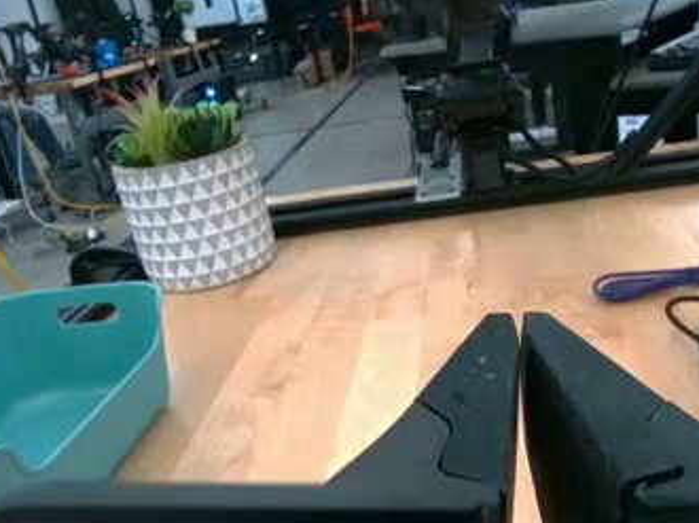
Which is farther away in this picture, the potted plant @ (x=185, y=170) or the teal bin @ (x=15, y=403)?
potted plant
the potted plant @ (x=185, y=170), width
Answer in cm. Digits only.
12.4
